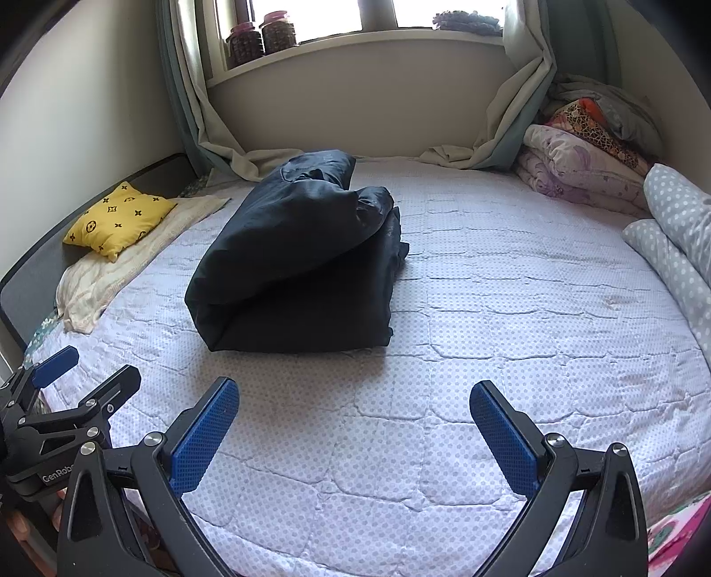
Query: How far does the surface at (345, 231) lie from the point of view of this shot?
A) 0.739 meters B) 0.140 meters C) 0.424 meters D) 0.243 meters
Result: D)
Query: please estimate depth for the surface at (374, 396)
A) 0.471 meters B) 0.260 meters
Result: B)
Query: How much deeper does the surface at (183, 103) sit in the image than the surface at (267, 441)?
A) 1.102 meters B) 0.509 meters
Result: B)
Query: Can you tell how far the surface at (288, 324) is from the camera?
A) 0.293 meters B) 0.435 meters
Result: A)
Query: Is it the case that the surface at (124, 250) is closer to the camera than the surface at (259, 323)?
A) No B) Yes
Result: A)
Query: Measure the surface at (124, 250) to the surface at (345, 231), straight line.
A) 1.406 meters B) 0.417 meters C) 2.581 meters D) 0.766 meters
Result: D)
